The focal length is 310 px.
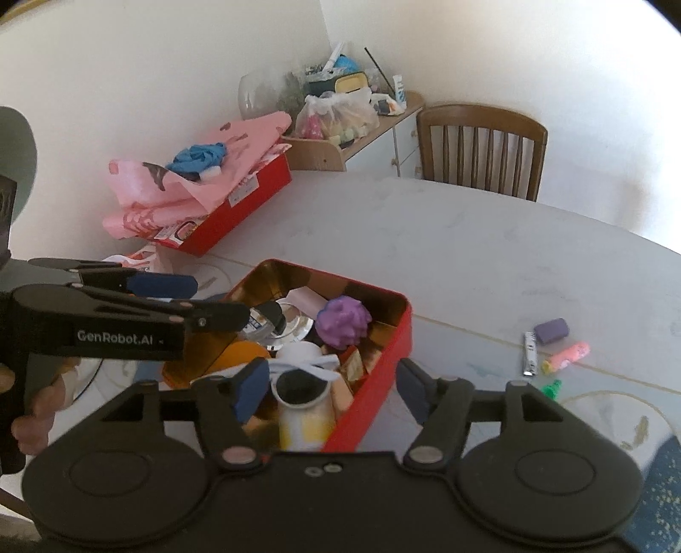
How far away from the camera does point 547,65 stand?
0.632 metres

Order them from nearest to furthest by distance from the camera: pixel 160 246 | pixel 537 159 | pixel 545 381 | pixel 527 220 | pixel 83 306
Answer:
pixel 83 306
pixel 545 381
pixel 527 220
pixel 160 246
pixel 537 159

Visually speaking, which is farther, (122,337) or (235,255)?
(235,255)

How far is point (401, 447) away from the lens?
241mm

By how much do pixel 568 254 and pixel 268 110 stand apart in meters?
0.751

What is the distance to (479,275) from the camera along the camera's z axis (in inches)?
14.28

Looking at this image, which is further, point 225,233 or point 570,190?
point 570,190

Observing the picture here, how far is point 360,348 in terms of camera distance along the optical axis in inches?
12.65

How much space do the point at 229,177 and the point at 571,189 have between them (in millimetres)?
1119

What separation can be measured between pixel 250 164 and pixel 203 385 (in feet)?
1.457

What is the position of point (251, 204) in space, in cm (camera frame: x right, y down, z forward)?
(-15.9, -16.6, 58.6)

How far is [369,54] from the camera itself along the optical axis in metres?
0.863

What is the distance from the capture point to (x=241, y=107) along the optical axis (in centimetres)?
67.5

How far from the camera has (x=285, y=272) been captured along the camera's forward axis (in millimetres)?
359

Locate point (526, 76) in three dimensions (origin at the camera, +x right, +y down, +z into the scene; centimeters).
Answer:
(61.8, -68.7, 70.5)

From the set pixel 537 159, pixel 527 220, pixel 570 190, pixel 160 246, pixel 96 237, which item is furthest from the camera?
pixel 570 190

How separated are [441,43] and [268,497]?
1.190m

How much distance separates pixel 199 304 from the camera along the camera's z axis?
0.523 feet

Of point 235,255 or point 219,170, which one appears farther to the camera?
point 235,255

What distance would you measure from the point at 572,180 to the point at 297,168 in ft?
3.123

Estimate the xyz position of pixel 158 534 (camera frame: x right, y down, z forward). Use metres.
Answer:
(-0.027, 0.037, 0.032)

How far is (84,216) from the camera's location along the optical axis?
1.651ft

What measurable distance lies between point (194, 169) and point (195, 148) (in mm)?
76
